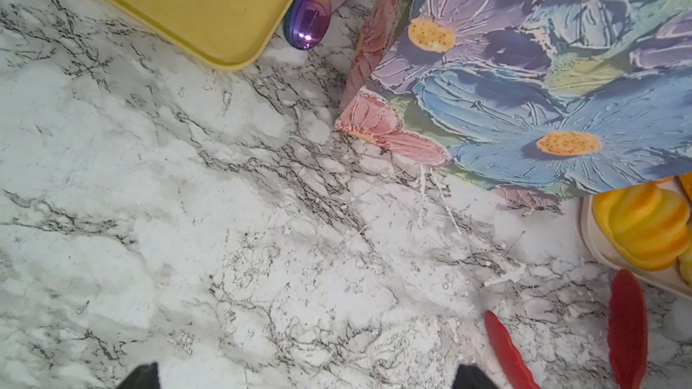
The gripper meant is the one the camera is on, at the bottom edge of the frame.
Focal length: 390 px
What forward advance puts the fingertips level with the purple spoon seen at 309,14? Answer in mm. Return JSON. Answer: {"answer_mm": 308}
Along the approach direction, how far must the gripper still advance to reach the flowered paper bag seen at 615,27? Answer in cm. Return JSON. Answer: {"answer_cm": 11.4}
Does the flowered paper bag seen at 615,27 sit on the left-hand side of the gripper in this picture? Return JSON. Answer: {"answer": false}
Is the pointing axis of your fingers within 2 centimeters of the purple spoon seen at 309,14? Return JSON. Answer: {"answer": false}
